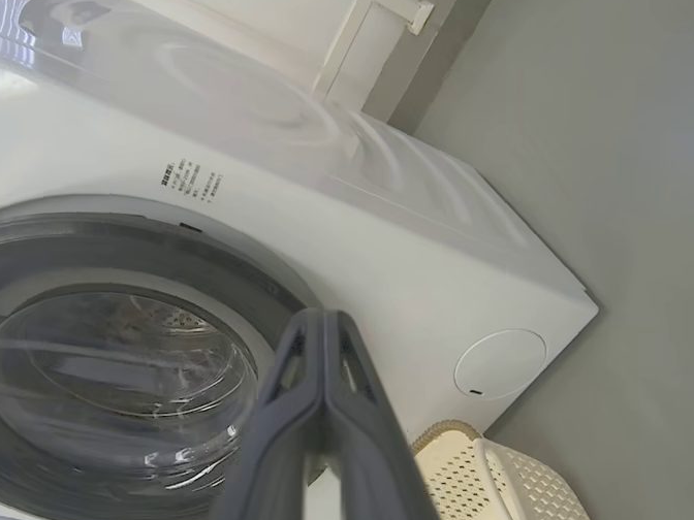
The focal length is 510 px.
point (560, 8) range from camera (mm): 837
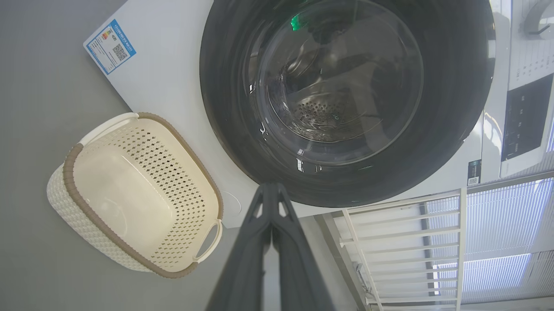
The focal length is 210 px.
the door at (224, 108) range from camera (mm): 410
